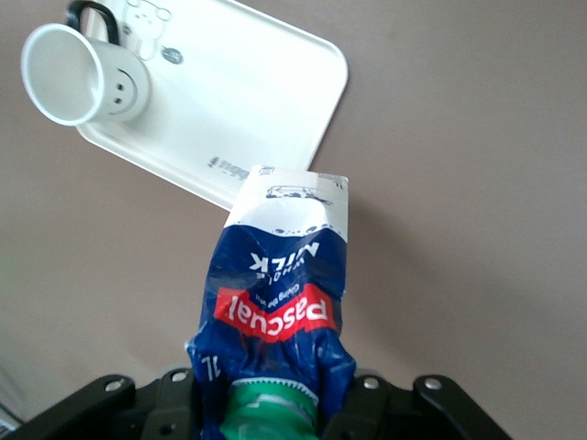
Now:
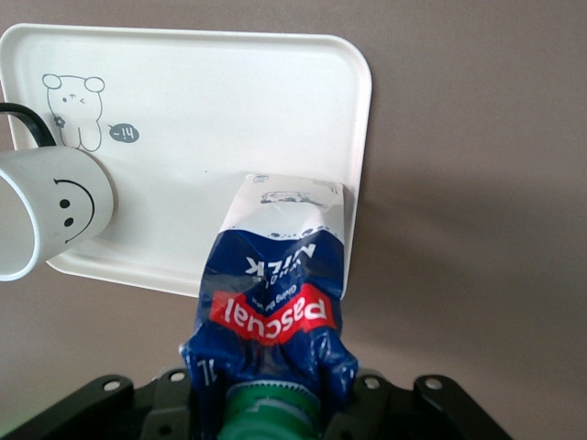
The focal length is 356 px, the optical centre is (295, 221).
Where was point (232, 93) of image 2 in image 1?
[257, 56]
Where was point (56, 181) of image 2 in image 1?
[119, 70]
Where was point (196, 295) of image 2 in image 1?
[183, 188]
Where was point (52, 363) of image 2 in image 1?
[48, 211]
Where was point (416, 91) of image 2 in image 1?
[372, 97]
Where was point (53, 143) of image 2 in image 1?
[117, 43]
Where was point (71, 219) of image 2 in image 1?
[120, 100]
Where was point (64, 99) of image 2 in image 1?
[137, 16]
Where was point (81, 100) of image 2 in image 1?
[149, 21]
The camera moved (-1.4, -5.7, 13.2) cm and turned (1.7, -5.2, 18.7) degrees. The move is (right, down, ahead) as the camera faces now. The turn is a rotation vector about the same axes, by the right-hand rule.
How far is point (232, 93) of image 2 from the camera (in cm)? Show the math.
Same point in image 1: (257, 56)
Lens distortion: small
Without the rotation = (257, 56) rotated by (-1.7, 5.2, -18.7) degrees = (241, 85)
Shift in x = 241 - 232 = 9 px, too small to triangulate
Depth: about 27.0 cm
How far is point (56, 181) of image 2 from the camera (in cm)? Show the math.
Same point in image 1: (119, 70)
Lens distortion: small
Without the rotation = (119, 70) rotated by (-1.7, 5.2, -18.7) degrees = (124, 144)
Shift in x = 124 - 56 = 68 px
Pixels from centre = 124 - 295 = -171 px
Depth = (focal length * move right - pixels from centre * move ahead) / shift = (356 * (-1.4) - (-171) * 13.2) / 68 = (-498.4 - (-2257.2)) / 68 = 1758.8 / 68 = 25.9 cm
